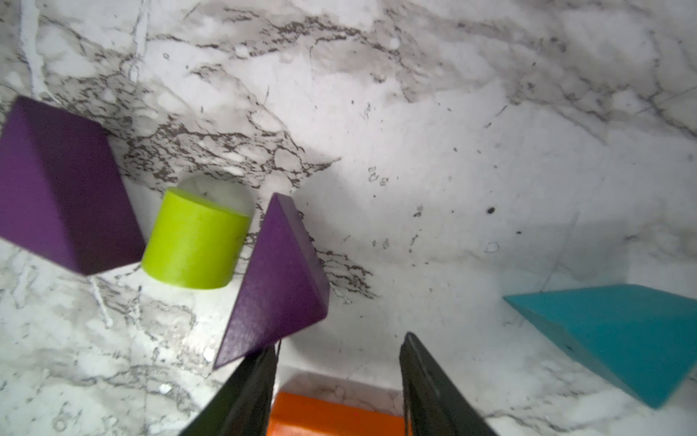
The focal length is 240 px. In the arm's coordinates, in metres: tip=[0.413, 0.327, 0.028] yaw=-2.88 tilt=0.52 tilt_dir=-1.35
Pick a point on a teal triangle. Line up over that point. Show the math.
Teal triangle: pixel (622, 339)
Where the gripper would land: (342, 340)
Error right in the image ~ 0.091 m
Error up in the image ~ 0.012 m
Image right, in the arm's axes = (cos(yaw), sin(yaw)) = (cos(-2.88), sin(-2.88)) = (-0.966, -0.259)
Image up, in the arm's axes = (-sin(yaw), cos(yaw)) = (0.259, -0.966)
Move = error right * image right + error up * image up = 0.091 * (-0.966, -0.259) + 0.012 * (0.259, -0.966) = (-0.085, -0.035) m
Goal = tip + move = (0.413, 0.327) + (-0.085, -0.035) = (0.328, 0.292) m
Distance to move = sqrt((-0.085)**2 + (-0.035)**2) = 0.092 m
Lined up before the move (within 0.02 m)? 0.092 >= 0.02, so no
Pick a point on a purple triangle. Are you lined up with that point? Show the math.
Purple triangle: pixel (279, 279)
Where the gripper would land: (342, 340)
Error right in the image ~ -0.021 m
Error up in the image ~ 0.029 m
Image right, in the arm's axes = (cos(yaw), sin(yaw)) = (cos(-2.88), sin(-2.88)) = (-0.966, -0.259)
Image up, in the arm's axes = (-sin(yaw), cos(yaw)) = (0.259, -0.966)
Move = error right * image right + error up * image up = -0.021 * (-0.966, -0.259) + 0.029 * (0.259, -0.966) = (0.028, -0.023) m
Goal = tip + move = (0.413, 0.327) + (0.028, -0.023) = (0.441, 0.304) m
Distance to move = sqrt(0.028**2 + (-0.023)**2) = 0.036 m
Lined up (within 0.02 m)? 0.036 >= 0.02, so no
